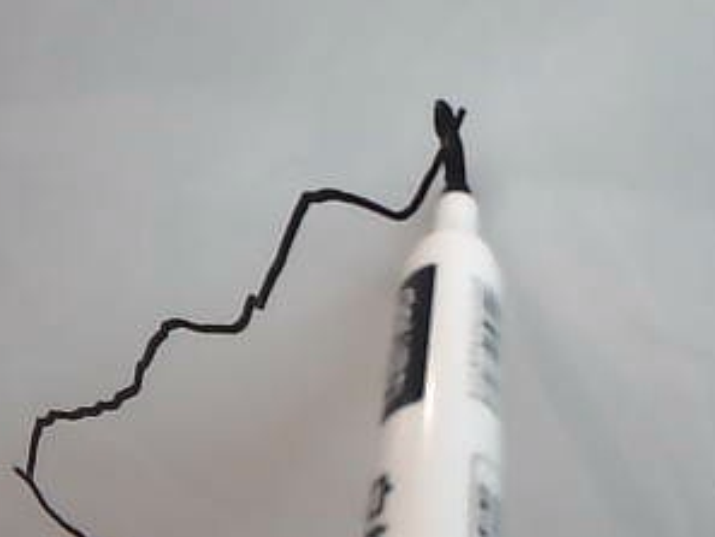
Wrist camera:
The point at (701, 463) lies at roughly 16.4 centimeters from the camera.
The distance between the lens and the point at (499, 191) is 17.5 centimeters.
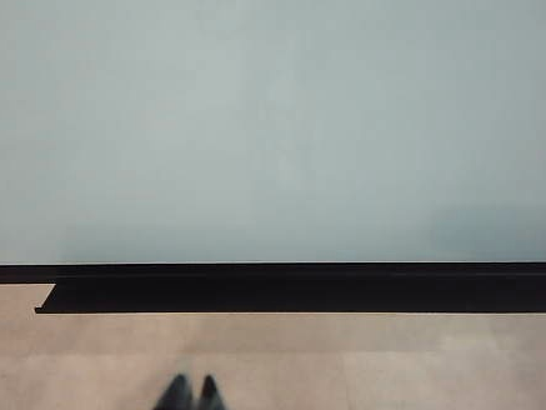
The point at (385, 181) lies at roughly 56.1 centimeters from the camera.
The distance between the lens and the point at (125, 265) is 59.9 centimeters.
